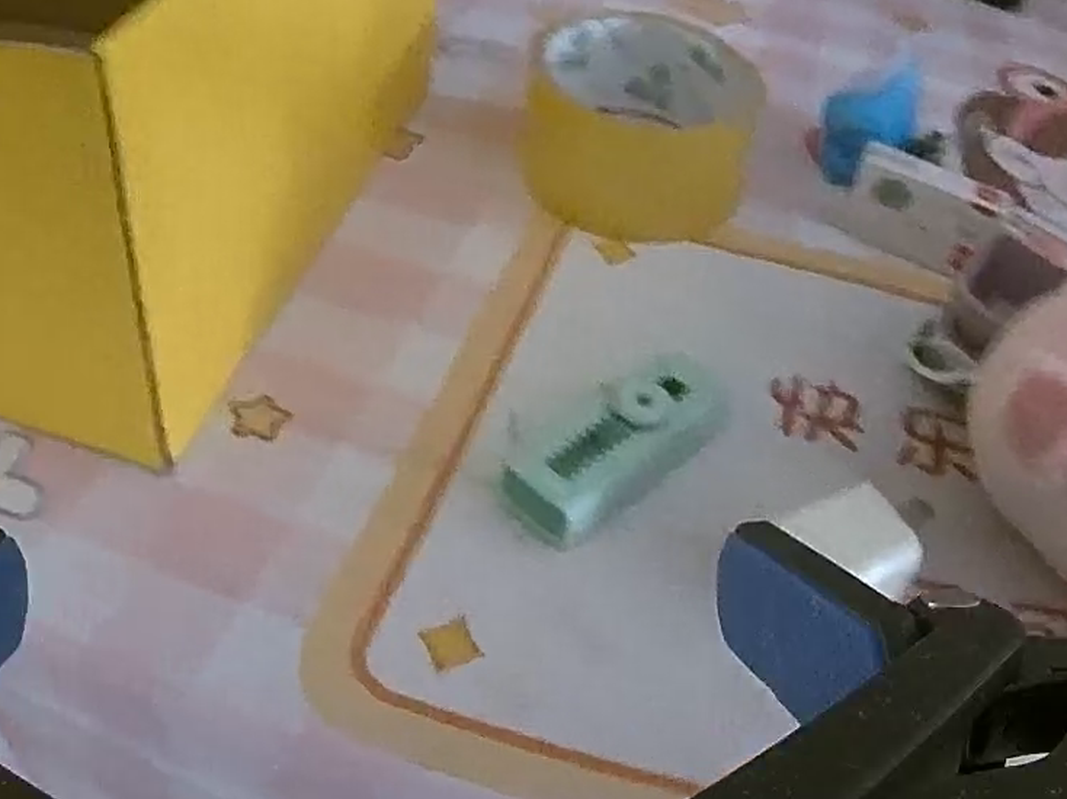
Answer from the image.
From the camera's view, the small white block at pixel (859, 529) is not on which side of the mint-green stapler-like gadget at pixel (612, 456): right or left?
left
In 'from the camera, the mint-green stapler-like gadget at pixel (612, 456) is on the ___ of the small white block at pixel (859, 529)', which option is incorrect, right or left?
right
If you need the shorter item, which of the open yellow box at pixel (23, 86) or the mint-green stapler-like gadget at pixel (612, 456) should you not choose?
the open yellow box
